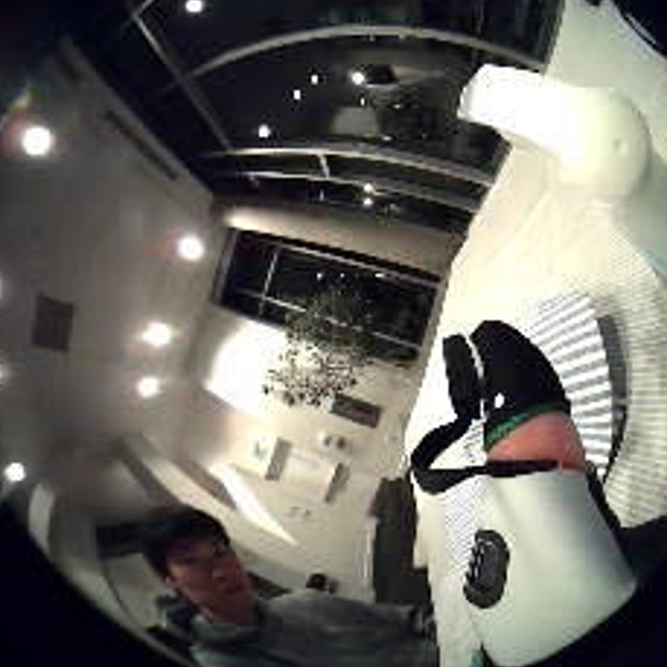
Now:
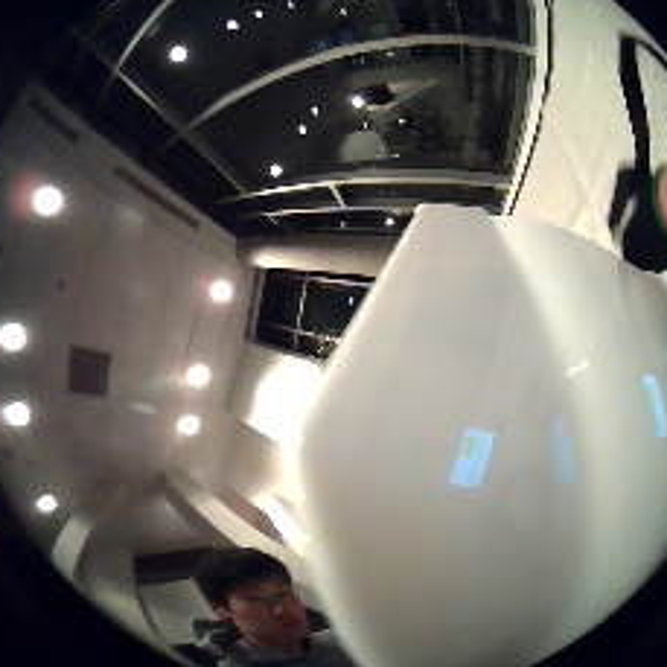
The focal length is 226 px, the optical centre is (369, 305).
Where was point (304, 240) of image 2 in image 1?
[281, 205]
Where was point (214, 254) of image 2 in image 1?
[188, 209]
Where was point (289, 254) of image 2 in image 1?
[265, 218]
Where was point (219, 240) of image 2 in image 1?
[196, 194]
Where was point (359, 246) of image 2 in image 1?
[336, 219]
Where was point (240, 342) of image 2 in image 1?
[204, 303]
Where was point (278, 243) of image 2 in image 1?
[254, 204]
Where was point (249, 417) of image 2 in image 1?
[208, 382]
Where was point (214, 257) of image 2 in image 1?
[188, 212]
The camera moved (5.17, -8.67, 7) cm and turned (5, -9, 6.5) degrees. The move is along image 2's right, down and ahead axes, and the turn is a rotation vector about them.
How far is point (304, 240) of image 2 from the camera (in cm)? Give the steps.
In image 1: (281, 205)
Lens distortion: too large to triangulate
Depth ~ 299.3 cm
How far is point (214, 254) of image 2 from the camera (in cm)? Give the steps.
In image 1: (188, 209)
Lens distortion: too large to triangulate
Depth ~ 300.6 cm
